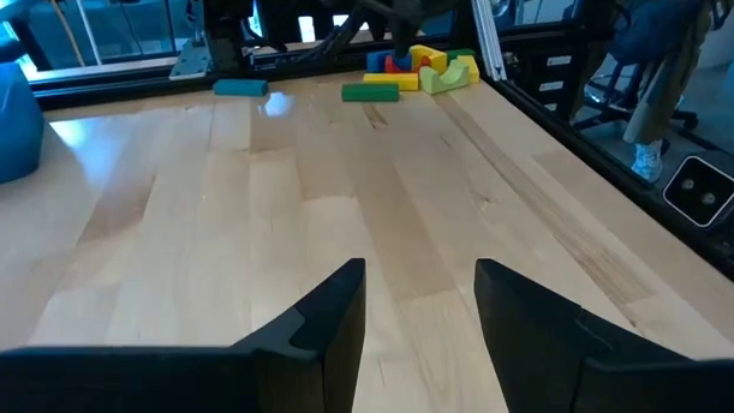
> In this picture, how far from the camera is the surface at (115, 93)? Measure in centimetres. Reply in plain English.
Roughly 54.6 cm from the viewpoint.
> In this photo, does the surface at (190, 229) lie less than 70 cm from the point the shot was taken from?
yep
> Distance of the surface at (252, 277) from the lens? Measure in centimetres. Reply in plain English.
Roughly 28.7 cm from the viewpoint.
> Find which of the surface at (425, 312) and the surface at (117, 243) lies farther from the camera. Reply in plain English.
The surface at (117, 243) is the more distant one.
